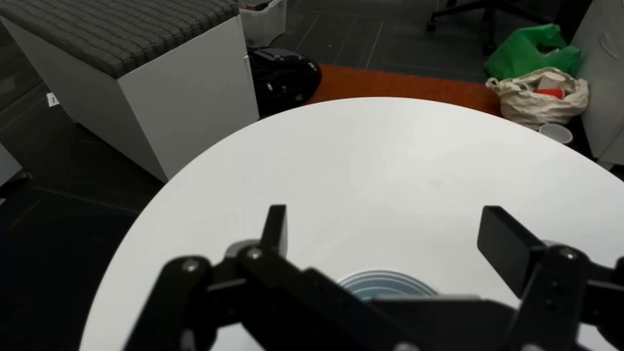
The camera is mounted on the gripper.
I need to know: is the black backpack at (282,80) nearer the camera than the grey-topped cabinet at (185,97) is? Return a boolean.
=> false
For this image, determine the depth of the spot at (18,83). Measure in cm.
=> 179.6 cm
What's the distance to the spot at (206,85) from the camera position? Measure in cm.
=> 114.1 cm
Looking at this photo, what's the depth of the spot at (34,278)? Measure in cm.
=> 108.4 cm
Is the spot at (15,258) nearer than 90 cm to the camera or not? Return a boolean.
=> false
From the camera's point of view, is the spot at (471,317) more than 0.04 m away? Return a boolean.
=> true
